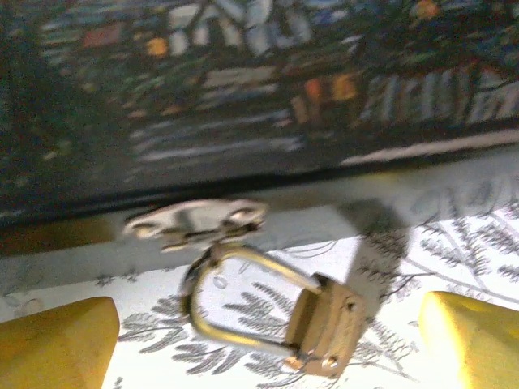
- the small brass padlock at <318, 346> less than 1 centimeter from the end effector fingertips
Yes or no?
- No.
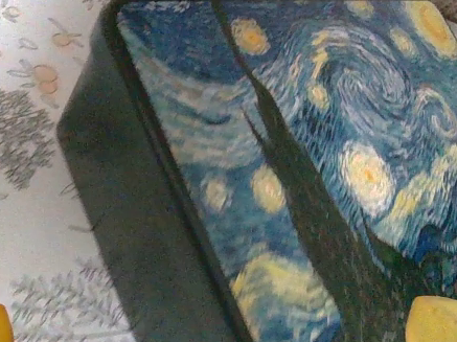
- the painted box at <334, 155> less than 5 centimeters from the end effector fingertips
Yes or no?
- No.
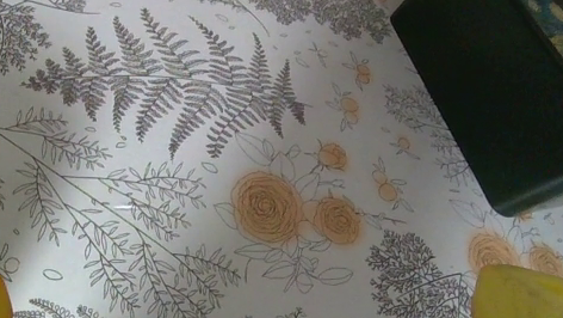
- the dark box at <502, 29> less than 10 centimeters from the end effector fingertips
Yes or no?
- No.
